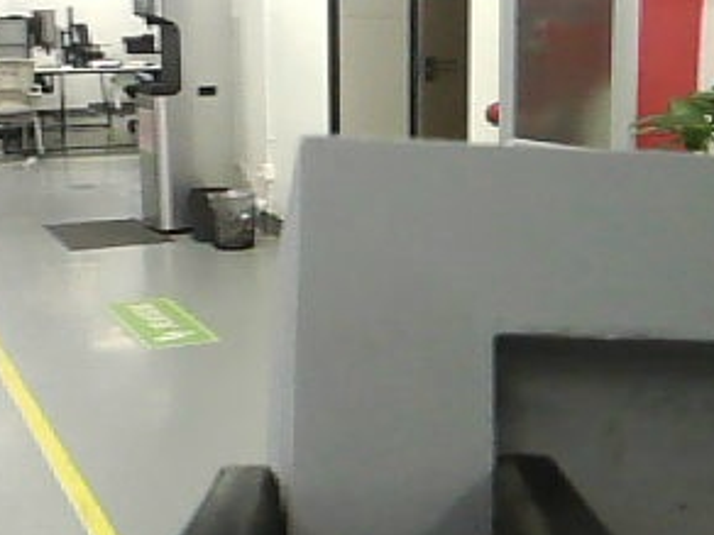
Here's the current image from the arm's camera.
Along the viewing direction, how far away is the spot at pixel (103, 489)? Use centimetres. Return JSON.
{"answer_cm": 287.7}

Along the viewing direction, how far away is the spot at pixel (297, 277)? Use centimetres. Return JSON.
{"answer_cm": 11.7}

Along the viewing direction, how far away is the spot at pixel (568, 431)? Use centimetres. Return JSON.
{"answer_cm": 12.9}

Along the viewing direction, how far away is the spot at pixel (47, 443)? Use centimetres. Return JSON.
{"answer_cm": 318.6}

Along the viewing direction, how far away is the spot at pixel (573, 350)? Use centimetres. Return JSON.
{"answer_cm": 13.0}

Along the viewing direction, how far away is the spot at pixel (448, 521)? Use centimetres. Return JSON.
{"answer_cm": 11.5}

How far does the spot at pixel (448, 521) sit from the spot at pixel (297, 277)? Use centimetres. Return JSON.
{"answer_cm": 2.7}

